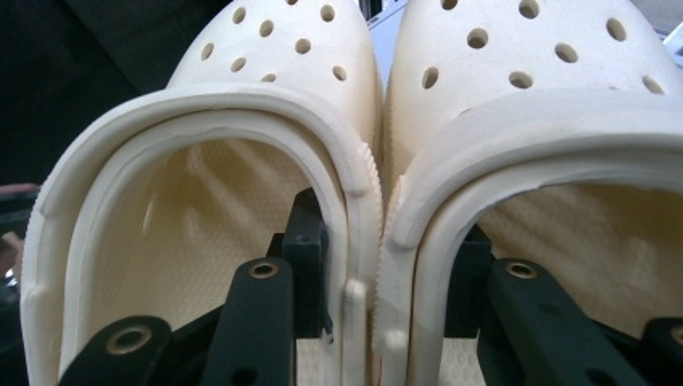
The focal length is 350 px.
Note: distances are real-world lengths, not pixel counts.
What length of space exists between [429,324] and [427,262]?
0.01 metres

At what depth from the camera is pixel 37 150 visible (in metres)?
1.09

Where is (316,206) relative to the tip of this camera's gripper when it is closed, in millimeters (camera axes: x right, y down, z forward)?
(-15, -3, -23)

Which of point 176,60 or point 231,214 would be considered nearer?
point 231,214

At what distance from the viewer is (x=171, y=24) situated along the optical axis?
1188 mm

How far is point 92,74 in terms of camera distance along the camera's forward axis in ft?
3.66

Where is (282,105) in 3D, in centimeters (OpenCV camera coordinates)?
(-1.3, -1.9, 7.7)

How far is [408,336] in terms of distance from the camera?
0.08m

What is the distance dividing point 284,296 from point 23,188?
409mm

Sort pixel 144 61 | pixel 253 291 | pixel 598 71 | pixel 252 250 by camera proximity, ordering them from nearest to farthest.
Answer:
1. pixel 253 291
2. pixel 598 71
3. pixel 252 250
4. pixel 144 61

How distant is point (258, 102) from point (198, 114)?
0.02m

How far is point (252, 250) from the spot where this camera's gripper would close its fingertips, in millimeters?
83

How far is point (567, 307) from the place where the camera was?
6.2cm

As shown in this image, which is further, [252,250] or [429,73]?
[252,250]

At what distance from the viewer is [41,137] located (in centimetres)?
108.8

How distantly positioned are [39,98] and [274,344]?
136.8 centimetres

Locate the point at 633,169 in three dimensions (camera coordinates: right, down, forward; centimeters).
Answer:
(5.4, -0.4, 6.4)

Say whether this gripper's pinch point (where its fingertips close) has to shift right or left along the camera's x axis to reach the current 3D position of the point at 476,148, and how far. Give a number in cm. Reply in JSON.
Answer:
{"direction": "right", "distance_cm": 1.7}

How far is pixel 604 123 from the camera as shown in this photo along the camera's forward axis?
0.06 meters

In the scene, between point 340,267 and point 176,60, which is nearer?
point 340,267

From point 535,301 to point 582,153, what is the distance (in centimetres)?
2.9

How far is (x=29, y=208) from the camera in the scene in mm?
335

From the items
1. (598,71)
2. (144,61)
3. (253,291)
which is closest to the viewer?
(253,291)

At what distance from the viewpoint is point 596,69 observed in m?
0.09

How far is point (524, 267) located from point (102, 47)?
4.512 feet

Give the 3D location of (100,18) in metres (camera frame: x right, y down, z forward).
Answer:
(-0.724, -0.526, 1.048)

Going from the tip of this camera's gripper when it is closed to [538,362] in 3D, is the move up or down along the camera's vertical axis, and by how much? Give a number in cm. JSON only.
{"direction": "down", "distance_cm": 2.0}
